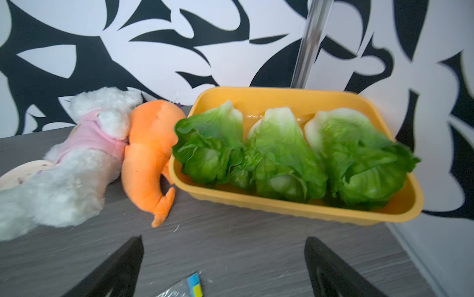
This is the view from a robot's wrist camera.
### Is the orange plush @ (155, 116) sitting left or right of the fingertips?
left

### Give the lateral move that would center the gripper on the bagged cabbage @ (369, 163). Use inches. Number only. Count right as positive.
6.9

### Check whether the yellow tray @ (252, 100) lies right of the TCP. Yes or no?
yes

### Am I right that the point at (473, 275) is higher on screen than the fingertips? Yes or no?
no

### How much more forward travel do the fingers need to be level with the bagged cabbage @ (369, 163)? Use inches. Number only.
4.6

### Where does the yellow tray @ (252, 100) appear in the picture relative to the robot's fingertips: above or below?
above

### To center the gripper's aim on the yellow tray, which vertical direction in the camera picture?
up

